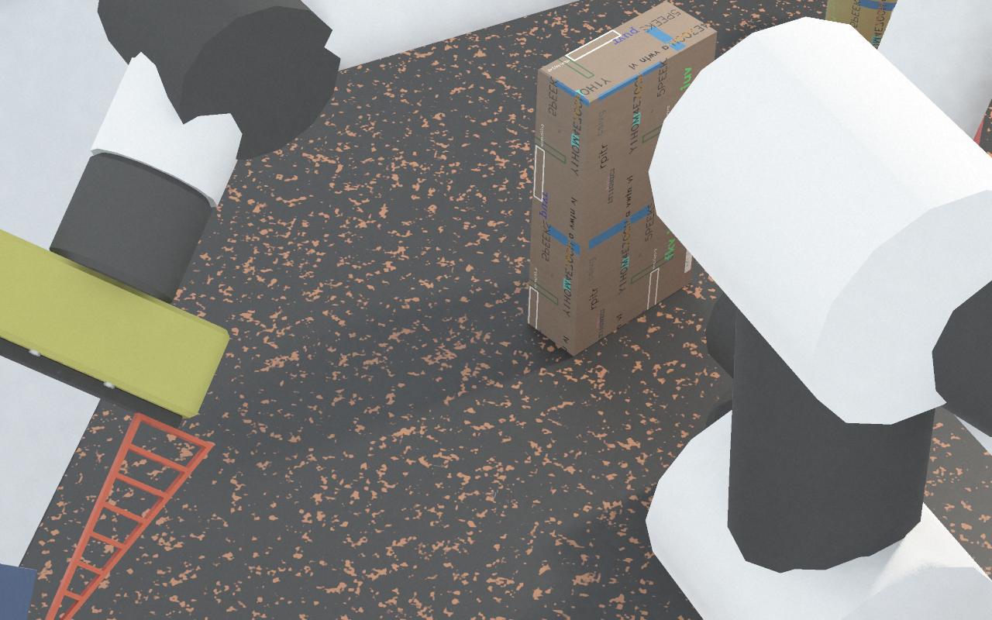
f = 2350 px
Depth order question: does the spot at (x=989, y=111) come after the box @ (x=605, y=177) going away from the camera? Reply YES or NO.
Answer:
YES
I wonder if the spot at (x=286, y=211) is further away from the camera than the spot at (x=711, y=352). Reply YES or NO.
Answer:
YES
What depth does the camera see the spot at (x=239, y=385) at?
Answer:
1.32 m
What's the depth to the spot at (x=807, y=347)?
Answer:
0.84 m
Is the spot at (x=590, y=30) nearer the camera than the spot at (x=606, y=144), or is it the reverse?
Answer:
the spot at (x=606, y=144)
